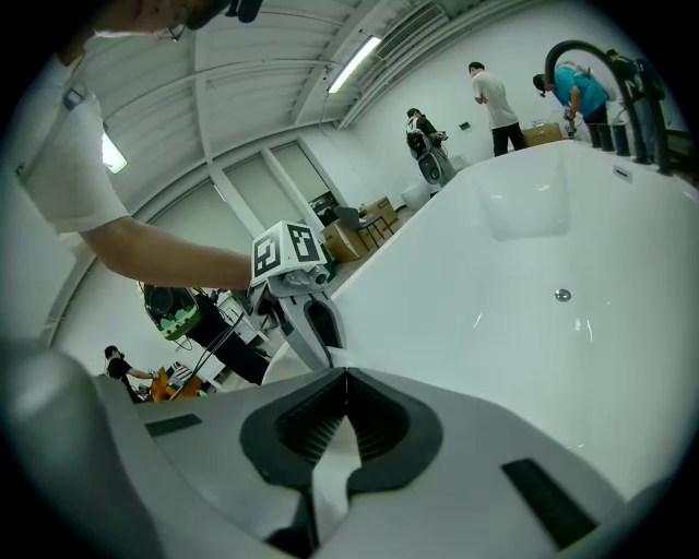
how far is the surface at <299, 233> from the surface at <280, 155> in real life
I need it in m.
3.57 metres
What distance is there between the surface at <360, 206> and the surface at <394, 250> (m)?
3.11 metres
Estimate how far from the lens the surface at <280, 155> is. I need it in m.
2.52 metres
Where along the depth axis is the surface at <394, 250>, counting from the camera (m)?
0.42 metres
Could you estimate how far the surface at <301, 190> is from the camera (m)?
2.81 metres
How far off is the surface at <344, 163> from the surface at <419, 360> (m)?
3.89 metres
